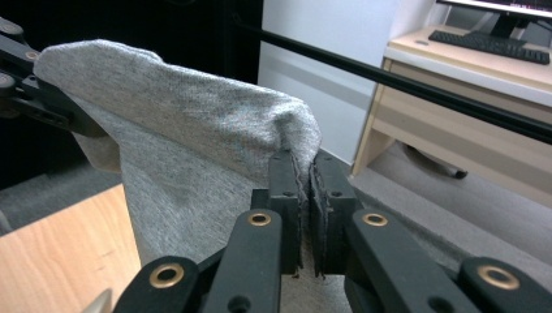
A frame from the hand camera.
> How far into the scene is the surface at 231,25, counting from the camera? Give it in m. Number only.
1.34
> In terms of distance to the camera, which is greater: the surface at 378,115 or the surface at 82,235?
surface at 378,115
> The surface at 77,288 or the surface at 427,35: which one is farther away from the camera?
surface at 427,35
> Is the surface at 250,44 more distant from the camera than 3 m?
no
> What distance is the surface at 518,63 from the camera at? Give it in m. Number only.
1.05
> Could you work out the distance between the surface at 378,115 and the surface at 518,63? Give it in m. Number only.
0.54
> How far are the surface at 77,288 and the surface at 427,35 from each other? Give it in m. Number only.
1.54
